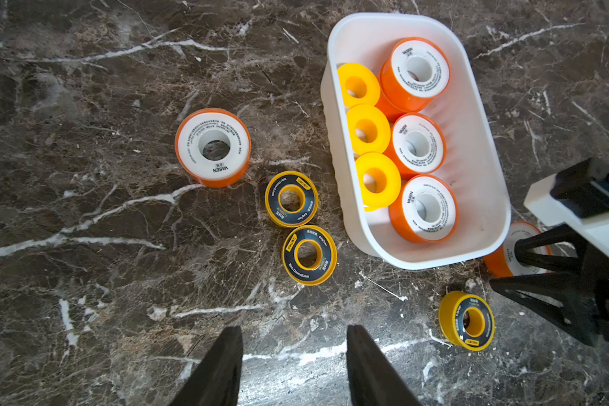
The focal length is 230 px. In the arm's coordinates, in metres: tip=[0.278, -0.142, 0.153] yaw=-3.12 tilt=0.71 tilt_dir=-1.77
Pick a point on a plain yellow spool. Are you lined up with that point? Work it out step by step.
Plain yellow spool: pixel (374, 165)
Spot straight below the gripper: (266, 291)
Gap right in the picture ≈ 0.112 m
Gap up in the picture ≈ 0.123 m
Picture right, in the arm's axes = (cos(yaw), sin(yaw)) = (cos(-3.12), sin(-3.12)) = (-1.000, -0.022)
Picture up, in the arm's axes = (-sin(yaw), cos(yaw)) = (0.022, -1.000)
Move = gap right × picture right + gap up × picture up = 0.112 × (-1.000, -0.022) + 0.123 × (0.022, -1.000) = (-0.109, -0.125) m
New position = tip + move = (0.278, -0.142) + (-0.109, -0.125) = (0.169, -0.267) m
Distance to move = √((-0.109)² + (-0.125)²) = 0.166 m
Lined up (within 0.02 m)? 0.166 ≥ 0.02, so no
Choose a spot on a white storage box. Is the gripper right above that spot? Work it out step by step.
White storage box: pixel (365, 36)
Spot straight below the gripper: (266, 291)
Gap right in the picture ≈ 0.102 m
Gap up in the picture ≈ 0.258 m
Picture right, in the arm's axes = (cos(yaw), sin(yaw)) = (cos(-3.12), sin(-3.12)) = (-1.000, -0.022)
Picture up, in the arm's axes = (-sin(yaw), cos(yaw)) = (0.022, -1.000)
Move = gap right × picture right + gap up × picture up = 0.102 × (-1.000, -0.022) + 0.258 × (0.022, -1.000) = (-0.096, -0.260) m
New position = tip + move = (0.278, -0.142) + (-0.096, -0.260) = (0.182, -0.402) m
Distance to move = √((-0.096)² + (-0.260)²) = 0.277 m
Lined up (within 0.02 m)? 0.277 ≥ 0.02, so no
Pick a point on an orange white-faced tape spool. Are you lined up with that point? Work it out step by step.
Orange white-faced tape spool: pixel (211, 125)
Spot straight below the gripper: (266, 291)
Gap right in the picture ≈ -0.060 m
Gap up in the picture ≈ 0.153 m
Picture right, in the arm's axes = (cos(yaw), sin(yaw)) = (cos(-3.12), sin(-3.12)) = (-1.000, -0.022)
Picture up, in the arm's axes = (-sin(yaw), cos(yaw)) = (0.022, -1.000)
Move = gap right × picture right + gap up × picture up = -0.060 × (-1.000, -0.022) + 0.153 × (0.022, -1.000) = (0.063, -0.152) m
New position = tip + move = (0.278, -0.142) + (0.063, -0.152) = (0.341, -0.294) m
Distance to move = √(0.063² + (-0.152)²) = 0.165 m
Lined up (within 0.02 m)? 0.165 ≥ 0.02, so no
